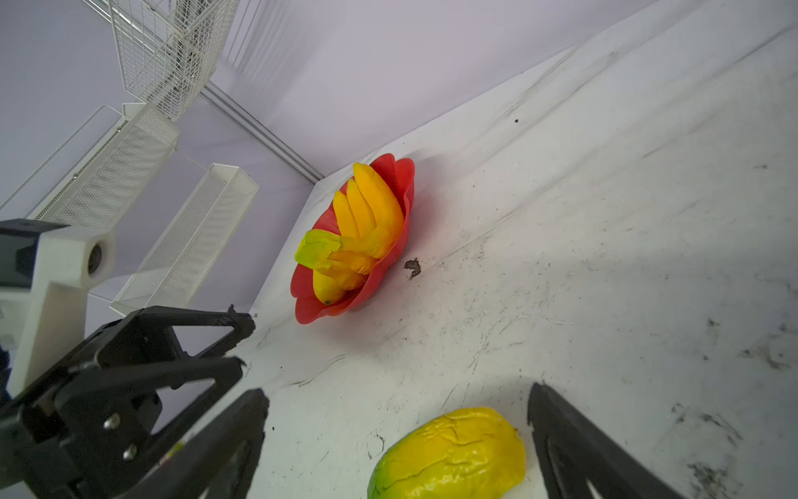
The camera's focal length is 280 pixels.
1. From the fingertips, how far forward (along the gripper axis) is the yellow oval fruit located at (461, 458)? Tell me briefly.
1.0 inches more.
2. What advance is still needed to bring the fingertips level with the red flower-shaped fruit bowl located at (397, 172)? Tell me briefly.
13.0 inches from the fingertips.
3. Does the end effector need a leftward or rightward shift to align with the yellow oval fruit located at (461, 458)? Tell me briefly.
Easy: right.
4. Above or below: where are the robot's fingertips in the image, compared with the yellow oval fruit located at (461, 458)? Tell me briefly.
The robot's fingertips appear above the yellow oval fruit located at (461, 458) in the image.
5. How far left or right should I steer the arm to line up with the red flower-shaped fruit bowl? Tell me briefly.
Roughly 0.4 inches right.
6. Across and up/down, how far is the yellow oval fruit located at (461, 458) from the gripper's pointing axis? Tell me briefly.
Move the gripper 1.5 inches right and 3.2 inches down.
